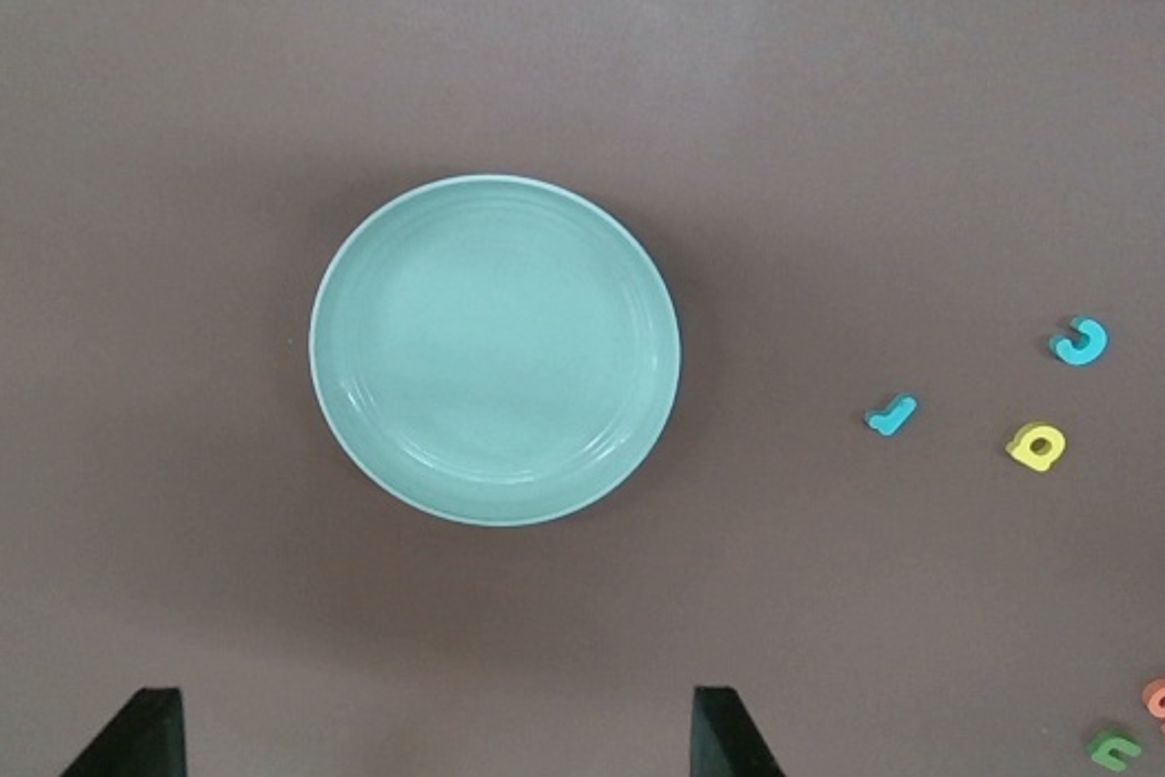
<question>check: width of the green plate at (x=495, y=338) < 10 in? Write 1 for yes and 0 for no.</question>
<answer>1</answer>
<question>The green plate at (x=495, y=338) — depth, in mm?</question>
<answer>473 mm</answer>
